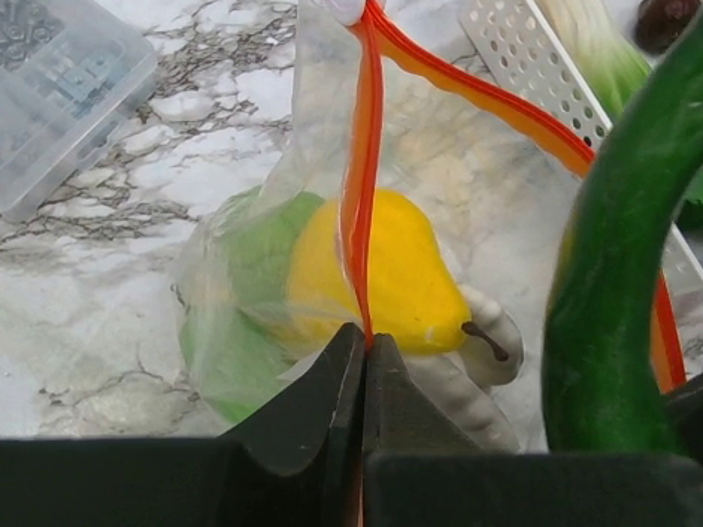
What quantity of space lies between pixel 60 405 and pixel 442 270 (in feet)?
0.78

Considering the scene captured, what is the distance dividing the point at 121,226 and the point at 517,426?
0.941 ft

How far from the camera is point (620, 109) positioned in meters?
0.40

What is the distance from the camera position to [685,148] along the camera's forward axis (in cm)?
7.6

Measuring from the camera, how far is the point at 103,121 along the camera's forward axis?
35.3 centimetres

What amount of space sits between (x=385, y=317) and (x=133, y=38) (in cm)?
26.0

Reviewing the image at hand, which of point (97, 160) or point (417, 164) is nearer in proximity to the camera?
point (97, 160)

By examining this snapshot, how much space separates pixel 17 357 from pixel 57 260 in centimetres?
6.0

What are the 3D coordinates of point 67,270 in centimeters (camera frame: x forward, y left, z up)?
(35.8, 16.9, -0.5)

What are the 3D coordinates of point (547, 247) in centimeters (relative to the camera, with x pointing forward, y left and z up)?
(42.8, -14.6, 1.2)

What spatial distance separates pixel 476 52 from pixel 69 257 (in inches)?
13.10

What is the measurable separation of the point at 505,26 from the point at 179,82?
0.23m

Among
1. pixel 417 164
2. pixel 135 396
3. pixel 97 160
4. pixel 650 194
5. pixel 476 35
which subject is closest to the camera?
pixel 650 194

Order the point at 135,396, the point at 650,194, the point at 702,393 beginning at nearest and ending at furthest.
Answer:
the point at 650,194 → the point at 702,393 → the point at 135,396

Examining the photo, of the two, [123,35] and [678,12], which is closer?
[123,35]

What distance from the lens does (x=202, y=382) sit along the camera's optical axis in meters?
0.32

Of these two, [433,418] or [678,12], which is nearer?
[433,418]

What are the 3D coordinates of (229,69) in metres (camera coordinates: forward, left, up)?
(0.417, 0.085, 0.136)

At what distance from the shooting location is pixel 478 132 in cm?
44.4

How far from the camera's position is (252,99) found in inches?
16.30

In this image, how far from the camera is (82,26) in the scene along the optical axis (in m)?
0.36

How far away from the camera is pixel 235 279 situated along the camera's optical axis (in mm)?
275

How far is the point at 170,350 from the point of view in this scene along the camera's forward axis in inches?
14.05
